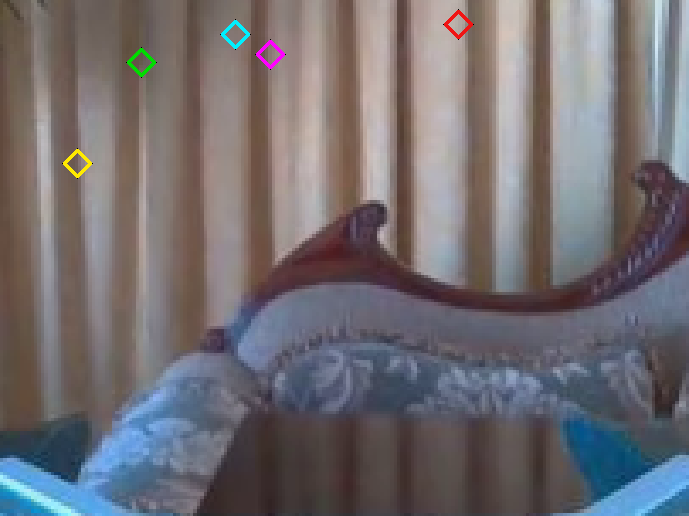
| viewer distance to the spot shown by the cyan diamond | 253 cm |
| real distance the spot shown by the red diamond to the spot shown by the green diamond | 81 cm |
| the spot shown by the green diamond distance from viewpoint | 254 cm |
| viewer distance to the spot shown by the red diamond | 248 cm |
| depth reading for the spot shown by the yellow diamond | 257 cm |
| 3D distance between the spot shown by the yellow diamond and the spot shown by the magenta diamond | 58 cm |
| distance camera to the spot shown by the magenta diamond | 253 cm |
